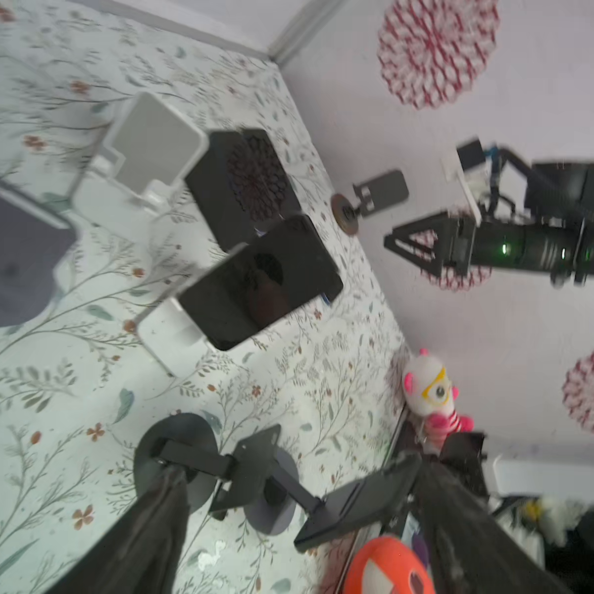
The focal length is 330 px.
- Measured horizontally, which side edge of the photo is a shorter distance from the white phone stand at (170, 337): left or right?
- Left
- To centre the white phone stand at (170, 337), which direction would be counterproductive to pan, right or left?
- Right
